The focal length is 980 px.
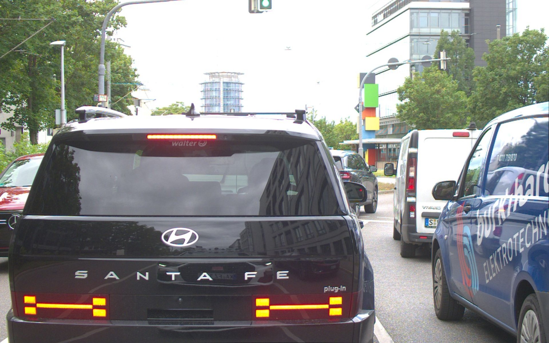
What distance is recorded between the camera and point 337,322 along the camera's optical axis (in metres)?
4.47

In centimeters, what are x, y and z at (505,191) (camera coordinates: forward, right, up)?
(698, 166, -17)

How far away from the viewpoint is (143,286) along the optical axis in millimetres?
4372

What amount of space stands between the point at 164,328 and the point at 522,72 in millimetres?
61658

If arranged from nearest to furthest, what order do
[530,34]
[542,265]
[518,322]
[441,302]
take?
[542,265] < [518,322] < [441,302] < [530,34]

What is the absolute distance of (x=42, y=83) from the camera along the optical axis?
48.2 m

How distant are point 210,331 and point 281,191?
69 centimetres

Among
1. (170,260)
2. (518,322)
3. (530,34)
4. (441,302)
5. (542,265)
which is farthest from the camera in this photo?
(530,34)

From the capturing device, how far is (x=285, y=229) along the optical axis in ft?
14.4

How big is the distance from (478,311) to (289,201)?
369cm

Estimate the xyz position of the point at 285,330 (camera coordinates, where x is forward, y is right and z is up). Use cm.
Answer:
(438, 6, -72)

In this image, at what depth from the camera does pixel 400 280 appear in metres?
12.1

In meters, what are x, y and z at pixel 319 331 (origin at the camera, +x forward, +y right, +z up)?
(4.43, 0.21, -0.73)

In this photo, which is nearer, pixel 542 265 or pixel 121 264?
pixel 121 264

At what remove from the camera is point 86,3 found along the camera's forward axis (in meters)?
49.1

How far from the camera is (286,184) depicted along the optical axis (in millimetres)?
4311

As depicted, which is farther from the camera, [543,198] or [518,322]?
[518,322]

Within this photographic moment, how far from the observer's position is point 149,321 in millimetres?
4374

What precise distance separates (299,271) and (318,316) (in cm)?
23

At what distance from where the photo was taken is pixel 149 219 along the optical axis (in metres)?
4.40

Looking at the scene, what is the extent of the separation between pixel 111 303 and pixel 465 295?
465cm

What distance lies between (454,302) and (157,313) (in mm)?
5018

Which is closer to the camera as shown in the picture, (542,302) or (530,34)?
(542,302)
